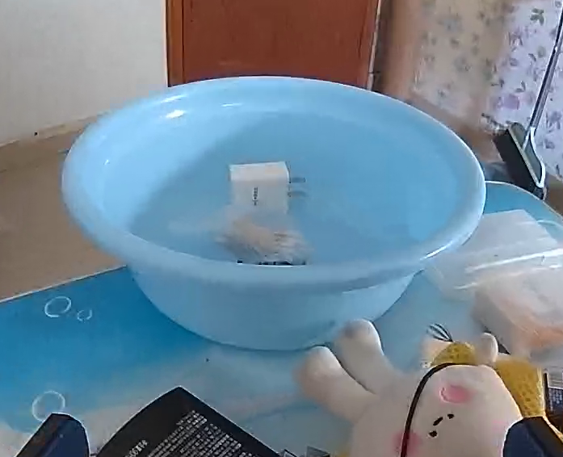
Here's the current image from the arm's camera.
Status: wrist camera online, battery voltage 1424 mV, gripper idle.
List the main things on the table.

Blue basin, plush toy, black package, clear plastic containers

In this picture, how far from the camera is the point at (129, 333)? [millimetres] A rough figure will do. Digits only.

288

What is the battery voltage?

The battery voltage is 1424 mV.

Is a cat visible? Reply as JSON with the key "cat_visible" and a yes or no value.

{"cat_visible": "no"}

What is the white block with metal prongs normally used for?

It plugs into a wall socket to charge devices.

